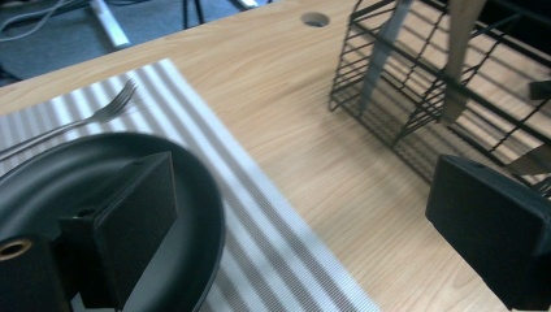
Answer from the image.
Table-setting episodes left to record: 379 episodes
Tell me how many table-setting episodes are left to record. 379 episodes
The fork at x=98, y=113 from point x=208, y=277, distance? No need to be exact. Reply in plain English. The real-world distance between the fork at x=98, y=113 and point x=208, y=277 is approximately 243mm.
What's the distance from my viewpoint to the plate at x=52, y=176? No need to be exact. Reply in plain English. The camera depth at the plate at x=52, y=176 is 255mm.
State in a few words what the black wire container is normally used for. Holding or storing items
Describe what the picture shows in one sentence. A gripper is over a wooden table with a dark plate and a fork on a striped placemat, next to a black wire basket.
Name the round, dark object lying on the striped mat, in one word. Plate
